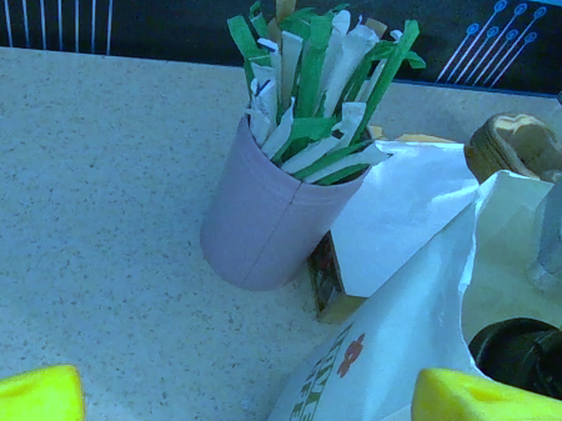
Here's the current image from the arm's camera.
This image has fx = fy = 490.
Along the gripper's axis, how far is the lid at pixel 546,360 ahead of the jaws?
9.3 cm.
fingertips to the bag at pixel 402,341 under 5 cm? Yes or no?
No.
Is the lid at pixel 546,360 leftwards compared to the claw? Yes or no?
No.
